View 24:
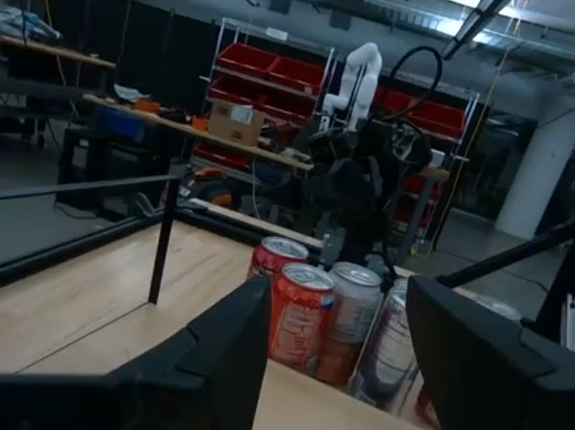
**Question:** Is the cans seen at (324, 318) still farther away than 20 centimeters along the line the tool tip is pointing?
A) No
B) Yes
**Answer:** B) Yes

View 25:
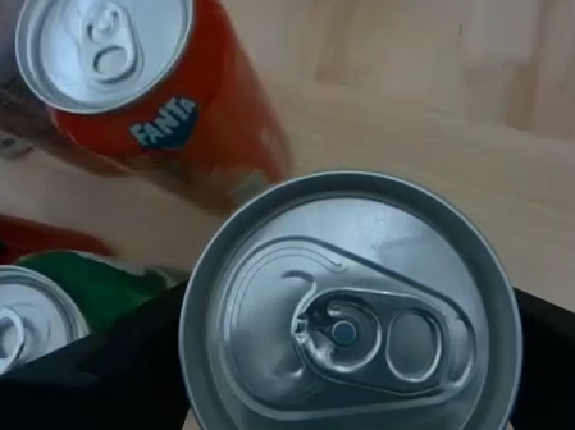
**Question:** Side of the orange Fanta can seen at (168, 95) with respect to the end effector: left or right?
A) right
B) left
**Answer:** B) left

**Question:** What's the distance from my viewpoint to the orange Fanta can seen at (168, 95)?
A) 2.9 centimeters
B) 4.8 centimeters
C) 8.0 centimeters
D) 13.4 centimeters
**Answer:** D) 13.4 centimeters

